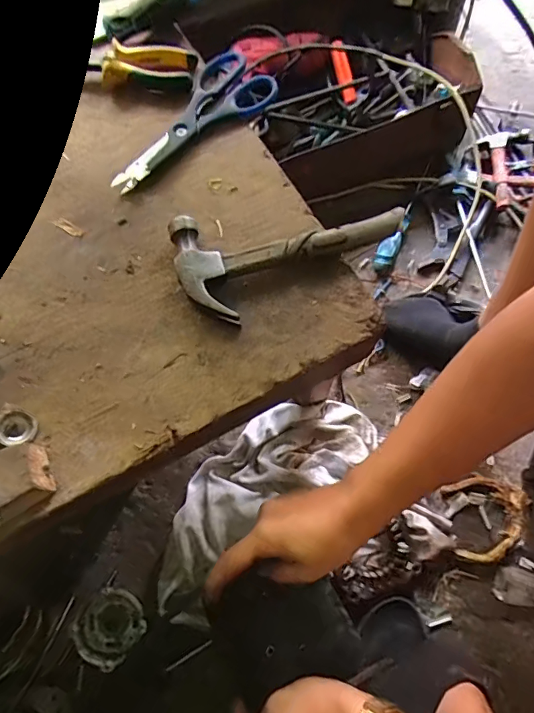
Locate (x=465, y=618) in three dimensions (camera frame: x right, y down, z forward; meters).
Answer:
(0.259, 0.341, 0.605)

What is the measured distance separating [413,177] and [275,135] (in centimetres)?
25.0

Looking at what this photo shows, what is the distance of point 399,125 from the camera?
75.1 cm

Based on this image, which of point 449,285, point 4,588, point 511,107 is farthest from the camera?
point 511,107

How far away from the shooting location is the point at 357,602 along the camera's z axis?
1.934ft

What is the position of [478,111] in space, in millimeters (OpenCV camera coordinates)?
(392, -454, 858)

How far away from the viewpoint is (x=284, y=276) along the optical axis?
41.1 centimetres

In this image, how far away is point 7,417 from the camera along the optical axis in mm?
368

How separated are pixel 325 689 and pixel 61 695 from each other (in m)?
0.377

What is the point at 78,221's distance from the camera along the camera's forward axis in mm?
441

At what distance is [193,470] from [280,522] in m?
0.324

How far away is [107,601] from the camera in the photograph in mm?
617

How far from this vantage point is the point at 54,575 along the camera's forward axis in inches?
24.06

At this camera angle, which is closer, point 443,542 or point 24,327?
point 24,327

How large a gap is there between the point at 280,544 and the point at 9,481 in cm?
20.9

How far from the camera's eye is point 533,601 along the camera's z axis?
0.597 meters

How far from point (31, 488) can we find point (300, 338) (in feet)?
0.762

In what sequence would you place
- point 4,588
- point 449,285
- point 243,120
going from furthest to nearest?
point 449,285
point 4,588
point 243,120

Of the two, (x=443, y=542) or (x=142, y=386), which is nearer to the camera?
(x=142, y=386)

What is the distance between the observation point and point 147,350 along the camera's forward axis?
39.6cm

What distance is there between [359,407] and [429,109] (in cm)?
48.8

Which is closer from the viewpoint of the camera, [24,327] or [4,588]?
[24,327]

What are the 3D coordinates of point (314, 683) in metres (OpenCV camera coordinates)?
(0.040, 0.275, 0.389)
